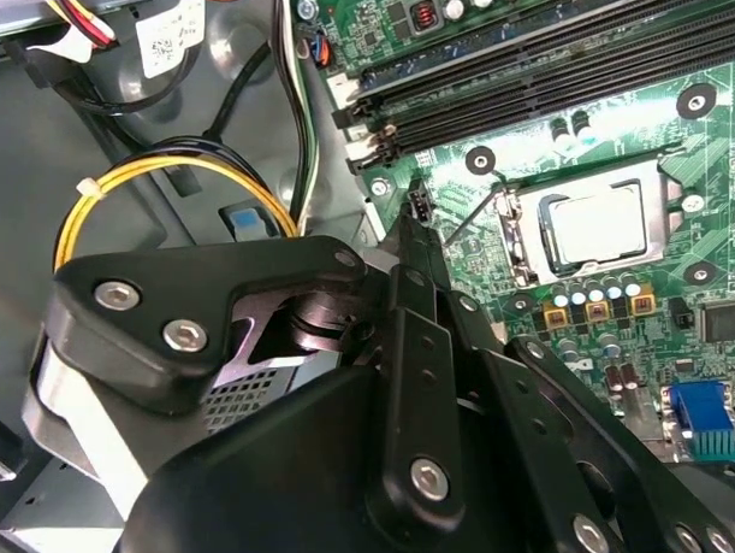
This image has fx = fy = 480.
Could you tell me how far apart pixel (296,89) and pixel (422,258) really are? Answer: Approximately 3.6 inches.
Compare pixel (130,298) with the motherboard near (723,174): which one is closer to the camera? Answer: Pixel (130,298).
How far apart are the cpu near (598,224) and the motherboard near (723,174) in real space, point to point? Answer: Approximately 1.8 inches.
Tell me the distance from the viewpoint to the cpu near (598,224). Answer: Approximately 7.5 inches.
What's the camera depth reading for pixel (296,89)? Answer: Approximately 7.3 inches.
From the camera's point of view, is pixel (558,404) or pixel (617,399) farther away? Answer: Pixel (617,399).
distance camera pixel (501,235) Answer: Approximately 8.2 inches.
